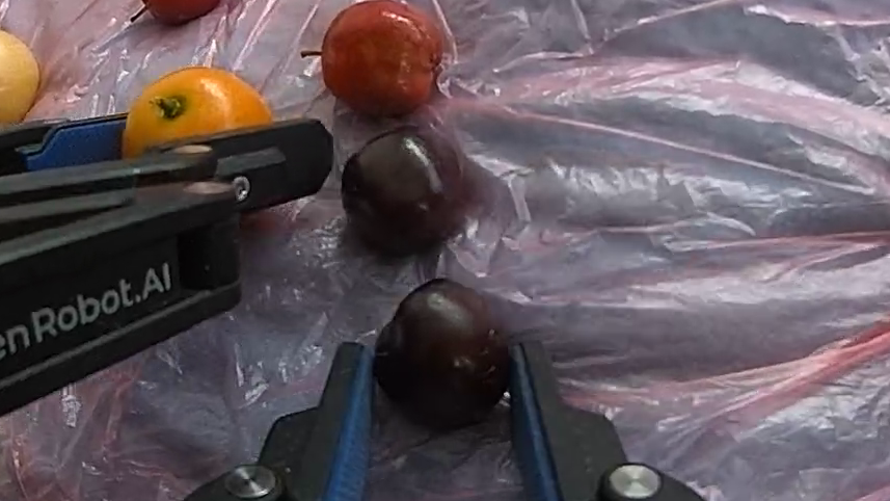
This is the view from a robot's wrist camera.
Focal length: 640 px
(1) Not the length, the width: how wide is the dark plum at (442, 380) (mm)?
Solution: Looks like 26 mm.
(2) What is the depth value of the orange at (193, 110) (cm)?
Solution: Approximately 13.7 cm.
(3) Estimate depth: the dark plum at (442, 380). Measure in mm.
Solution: I'd say 111 mm.
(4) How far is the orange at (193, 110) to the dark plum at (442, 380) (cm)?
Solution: About 8.1 cm.
